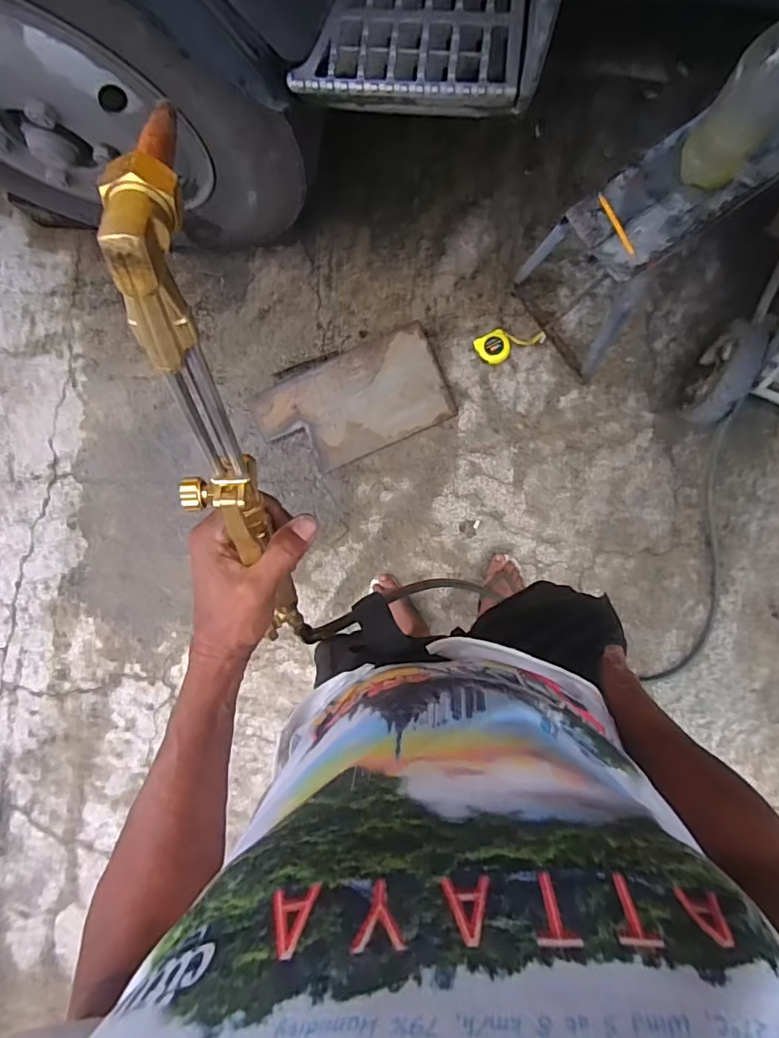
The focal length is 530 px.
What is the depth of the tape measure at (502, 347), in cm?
134.4
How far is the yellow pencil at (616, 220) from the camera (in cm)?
90.3
